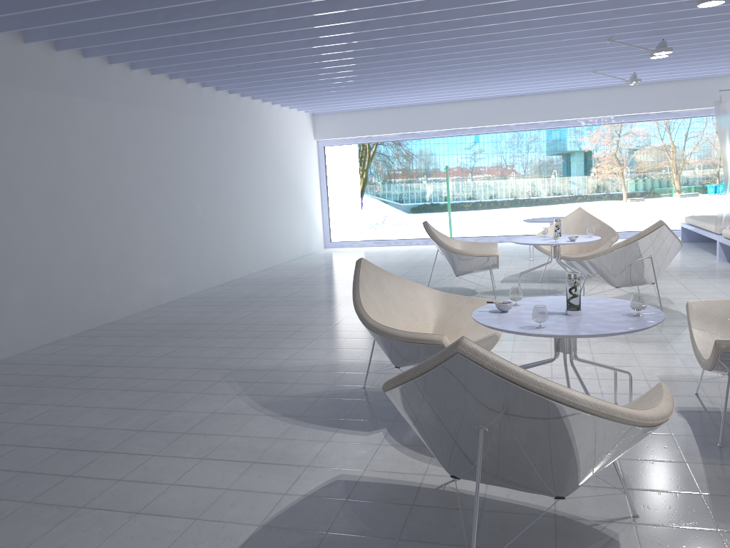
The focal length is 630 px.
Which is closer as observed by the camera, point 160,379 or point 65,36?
point 160,379

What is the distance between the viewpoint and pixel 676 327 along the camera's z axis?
15.0ft

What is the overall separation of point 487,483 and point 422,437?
24 cm

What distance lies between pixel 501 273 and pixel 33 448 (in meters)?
5.64

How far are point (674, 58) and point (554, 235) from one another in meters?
3.84

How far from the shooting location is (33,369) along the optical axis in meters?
4.49

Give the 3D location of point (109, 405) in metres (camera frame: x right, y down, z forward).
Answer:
(-1.46, 0.75, 3.61)

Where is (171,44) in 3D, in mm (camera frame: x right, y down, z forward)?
(-1694, -2006, 5534)

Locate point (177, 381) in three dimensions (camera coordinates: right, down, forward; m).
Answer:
(-1.19, 0.68, 4.00)

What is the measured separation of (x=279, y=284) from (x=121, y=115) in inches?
105

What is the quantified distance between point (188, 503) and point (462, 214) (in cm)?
1090

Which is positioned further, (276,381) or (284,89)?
(284,89)

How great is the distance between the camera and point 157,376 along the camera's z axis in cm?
414

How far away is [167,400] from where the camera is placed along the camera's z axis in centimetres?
364

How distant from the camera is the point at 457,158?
1264 cm

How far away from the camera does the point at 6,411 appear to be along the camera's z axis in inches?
143

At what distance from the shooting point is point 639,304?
8.81 ft

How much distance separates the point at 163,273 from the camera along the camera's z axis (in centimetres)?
693

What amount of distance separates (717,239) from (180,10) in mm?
6397

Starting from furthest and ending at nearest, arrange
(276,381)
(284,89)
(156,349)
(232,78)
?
1. (284,89)
2. (232,78)
3. (156,349)
4. (276,381)

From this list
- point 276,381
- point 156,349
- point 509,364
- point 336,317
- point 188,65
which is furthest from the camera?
point 188,65

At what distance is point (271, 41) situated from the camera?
5.65 meters

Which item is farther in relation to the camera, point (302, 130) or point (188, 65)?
point (302, 130)
